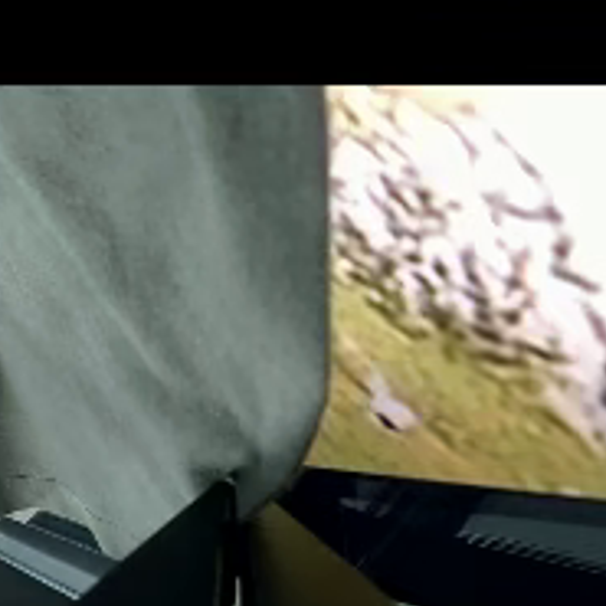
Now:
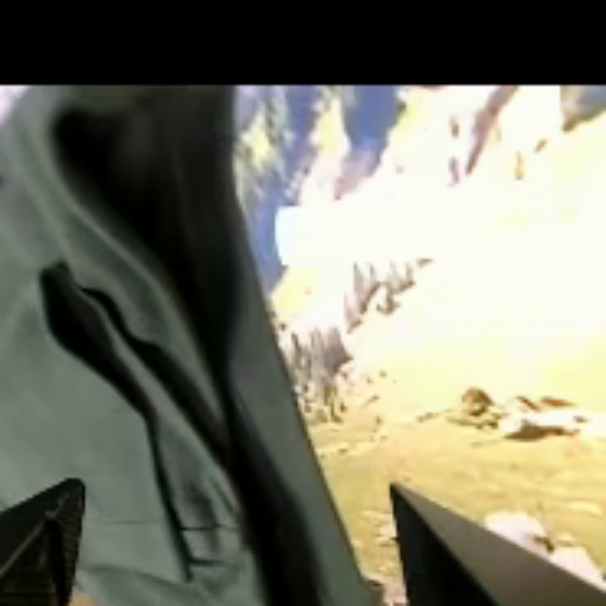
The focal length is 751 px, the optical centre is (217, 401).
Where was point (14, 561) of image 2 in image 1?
on the gripper
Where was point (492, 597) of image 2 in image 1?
on the gripper
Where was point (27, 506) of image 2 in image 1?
on the gripper
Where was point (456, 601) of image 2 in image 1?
on the gripper
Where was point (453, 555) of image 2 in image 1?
on the gripper
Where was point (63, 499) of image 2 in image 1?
on the gripper
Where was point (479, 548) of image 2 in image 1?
on the gripper
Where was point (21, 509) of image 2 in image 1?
on the gripper
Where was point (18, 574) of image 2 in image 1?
on the gripper
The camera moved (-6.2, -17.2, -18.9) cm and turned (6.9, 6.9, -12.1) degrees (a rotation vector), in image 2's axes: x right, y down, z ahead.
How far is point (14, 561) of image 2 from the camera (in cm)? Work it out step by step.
In image 1: it moves with the camera, so can't triangulate
Depth by eye ≈ 12.8 cm
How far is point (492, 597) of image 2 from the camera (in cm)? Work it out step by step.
In image 1: it moves with the camera, so can't triangulate
Depth by eye ≈ 11.2 cm
